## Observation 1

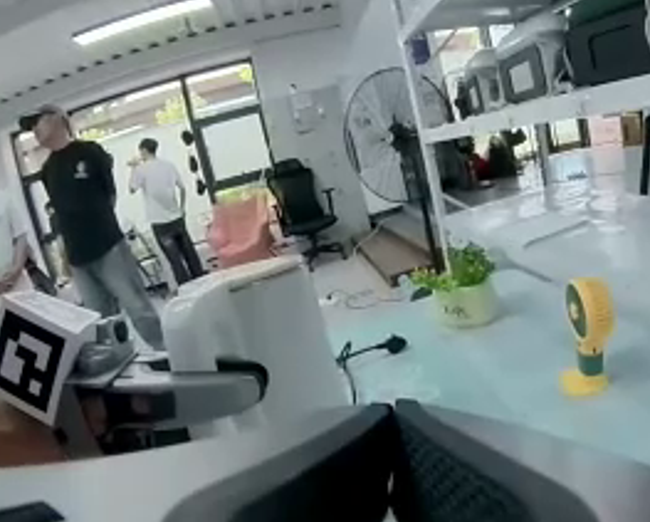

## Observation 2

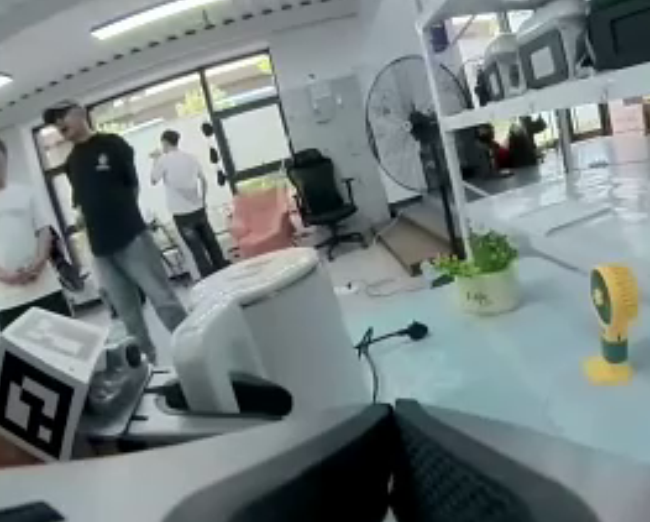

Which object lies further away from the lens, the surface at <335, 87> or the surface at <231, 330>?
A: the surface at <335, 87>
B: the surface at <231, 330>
A
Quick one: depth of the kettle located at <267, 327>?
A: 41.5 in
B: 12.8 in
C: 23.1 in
B
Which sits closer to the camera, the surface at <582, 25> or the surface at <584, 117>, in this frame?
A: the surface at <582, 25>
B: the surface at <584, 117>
A
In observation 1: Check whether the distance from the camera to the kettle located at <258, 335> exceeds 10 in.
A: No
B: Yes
B
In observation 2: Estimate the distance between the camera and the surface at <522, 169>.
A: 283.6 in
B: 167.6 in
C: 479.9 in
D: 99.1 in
B
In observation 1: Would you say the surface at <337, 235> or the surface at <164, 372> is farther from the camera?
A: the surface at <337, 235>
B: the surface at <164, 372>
A
